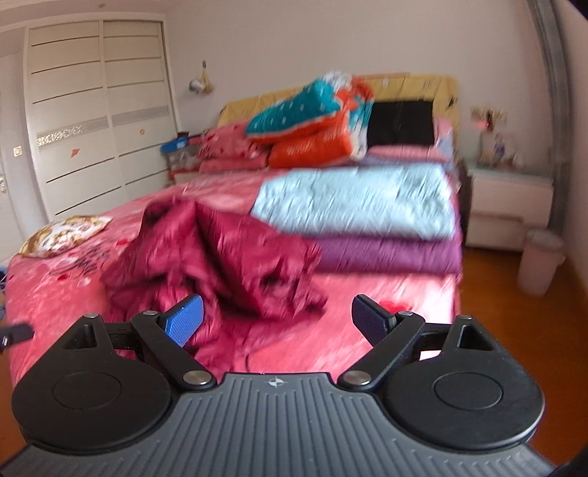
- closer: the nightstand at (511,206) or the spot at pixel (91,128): nightstand at (511,206)
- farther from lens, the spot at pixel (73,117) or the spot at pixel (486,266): spot at pixel (73,117)
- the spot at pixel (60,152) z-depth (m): 1.9
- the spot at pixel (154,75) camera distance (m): 2.5
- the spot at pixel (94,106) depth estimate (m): 2.1
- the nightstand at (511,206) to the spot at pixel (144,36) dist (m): 3.7
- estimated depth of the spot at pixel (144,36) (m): 2.3
